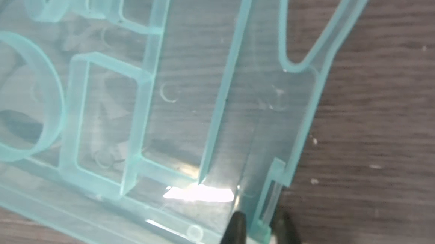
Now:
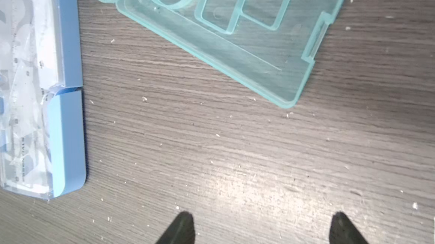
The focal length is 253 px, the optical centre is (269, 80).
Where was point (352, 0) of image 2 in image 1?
[316, 141]
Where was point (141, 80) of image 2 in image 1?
out of view
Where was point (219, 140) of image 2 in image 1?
out of view
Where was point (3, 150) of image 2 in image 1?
out of view
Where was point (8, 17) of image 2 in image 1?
out of view
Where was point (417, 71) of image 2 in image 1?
[423, 241]
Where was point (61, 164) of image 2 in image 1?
out of view
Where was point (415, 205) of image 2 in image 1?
out of view
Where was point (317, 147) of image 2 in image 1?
out of view
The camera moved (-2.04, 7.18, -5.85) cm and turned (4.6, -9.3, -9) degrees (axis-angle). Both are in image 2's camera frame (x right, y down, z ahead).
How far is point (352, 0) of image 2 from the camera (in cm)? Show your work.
Same point in image 1: (316, 141)
Lens distortion: small, but non-square pixels can throw off triangulation
Depth ≈ 14.1 cm
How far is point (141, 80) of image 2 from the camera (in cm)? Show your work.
Same point in image 1: out of view, so can't triangulate
Depth ≈ 20.2 cm
